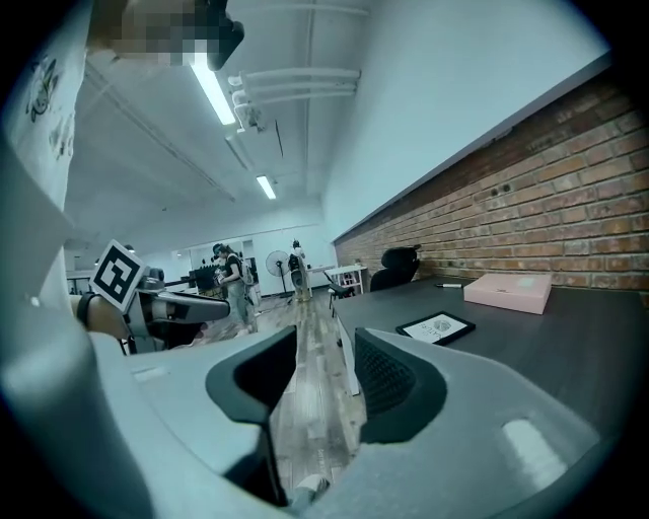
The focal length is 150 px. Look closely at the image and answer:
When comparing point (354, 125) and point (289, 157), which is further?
point (289, 157)

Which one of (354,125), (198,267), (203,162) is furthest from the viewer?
(198,267)

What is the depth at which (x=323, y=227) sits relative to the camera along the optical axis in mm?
4519

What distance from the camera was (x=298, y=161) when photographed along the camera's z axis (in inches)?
113.57

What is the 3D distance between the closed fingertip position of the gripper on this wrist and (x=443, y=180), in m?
1.12

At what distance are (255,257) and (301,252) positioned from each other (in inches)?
67.08

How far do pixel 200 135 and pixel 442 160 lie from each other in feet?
9.91

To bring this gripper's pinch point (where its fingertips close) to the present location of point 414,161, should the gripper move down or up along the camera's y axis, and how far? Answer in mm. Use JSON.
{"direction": "up", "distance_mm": 645}

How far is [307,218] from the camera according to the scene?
4481 mm

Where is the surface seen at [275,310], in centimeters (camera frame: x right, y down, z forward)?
(-110.8, 127.3, 326.4)

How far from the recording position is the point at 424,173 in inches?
30.33

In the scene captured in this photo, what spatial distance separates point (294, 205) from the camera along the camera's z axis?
4443mm

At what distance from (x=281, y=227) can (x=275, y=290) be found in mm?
1869

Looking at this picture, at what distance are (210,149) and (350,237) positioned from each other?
302.4 centimetres

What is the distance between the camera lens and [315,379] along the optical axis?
110.4 centimetres

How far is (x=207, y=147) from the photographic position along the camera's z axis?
6.306 feet

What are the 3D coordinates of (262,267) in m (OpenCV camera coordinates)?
(-1.848, 0.386, 4.369)

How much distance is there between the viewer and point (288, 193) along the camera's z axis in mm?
4318

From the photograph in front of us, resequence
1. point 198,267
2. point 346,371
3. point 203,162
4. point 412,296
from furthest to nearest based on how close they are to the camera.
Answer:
point 198,267 → point 203,162 → point 346,371 → point 412,296

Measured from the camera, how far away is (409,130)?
0.76 metres

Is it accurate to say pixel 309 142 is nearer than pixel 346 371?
No

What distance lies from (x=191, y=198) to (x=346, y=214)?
4301mm

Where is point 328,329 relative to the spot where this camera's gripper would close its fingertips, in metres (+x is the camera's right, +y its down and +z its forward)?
(0.053, 0.991, 1.887)

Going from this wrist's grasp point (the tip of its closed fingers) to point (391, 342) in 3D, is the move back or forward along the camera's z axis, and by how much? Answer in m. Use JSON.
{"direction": "back", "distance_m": 0.037}

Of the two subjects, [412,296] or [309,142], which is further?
[309,142]

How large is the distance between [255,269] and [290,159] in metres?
3.16

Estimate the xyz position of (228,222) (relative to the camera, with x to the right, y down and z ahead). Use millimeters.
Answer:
(-2906, -957, 4194)
